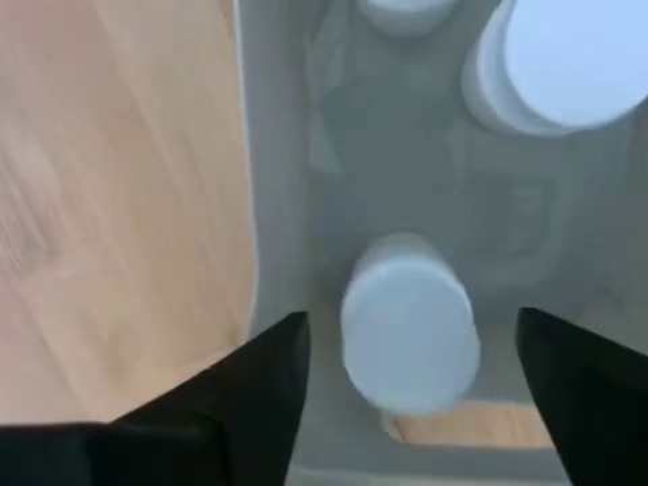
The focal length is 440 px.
### Lining up with the bottle at (407, 336) — what's the left/right and up/down move for the gripper (millimeters)? Return JSON. Count right and down as positive.
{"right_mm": -1, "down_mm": 2}

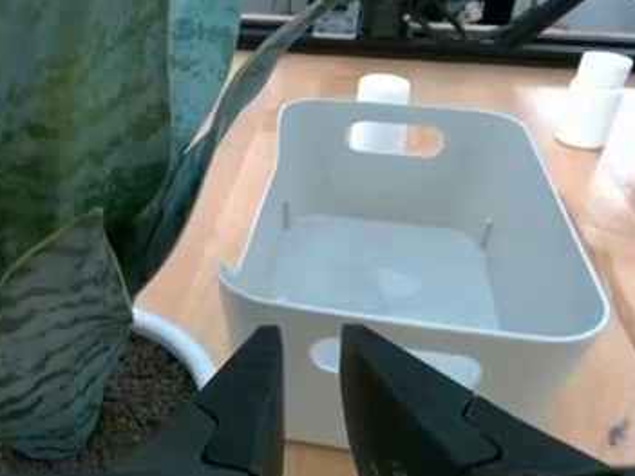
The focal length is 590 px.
### Lining up with the striped leaves at (13, 125) — what's the left/right and up/down move for the gripper (millimeters)? Return JSON. Use signs: + is right and down.
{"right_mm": -40, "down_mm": -44}

